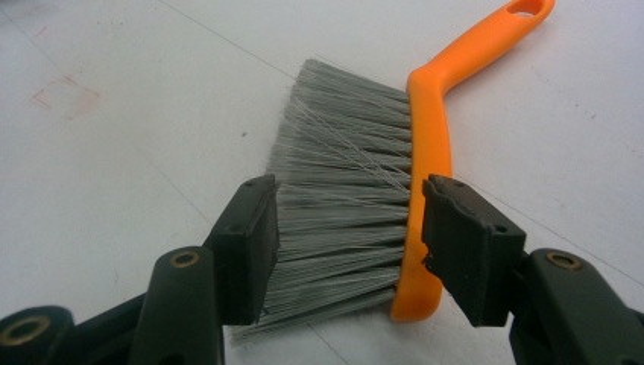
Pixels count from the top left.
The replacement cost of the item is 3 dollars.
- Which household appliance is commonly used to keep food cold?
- A refrigerator.
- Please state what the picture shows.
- The picture shows an orange-handled brush with grey bristles lying on a pale surface between the dark jaws of a gripper.
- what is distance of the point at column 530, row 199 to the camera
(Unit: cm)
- 14.3 centimetres
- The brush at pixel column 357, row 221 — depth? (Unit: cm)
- 12.6 centimetres
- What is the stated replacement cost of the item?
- The stated replacement cost is 3 dollars.
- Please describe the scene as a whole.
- A hand brush with grey bristles and an angled orange handle rests on a whitish surface marked with thin lines and small specks. Two black gripper fingers extend from the lower part of the view, one over the bristles and the other by the orange body of the brush. A faint reddish mark is visible on the surface towards the upper left.
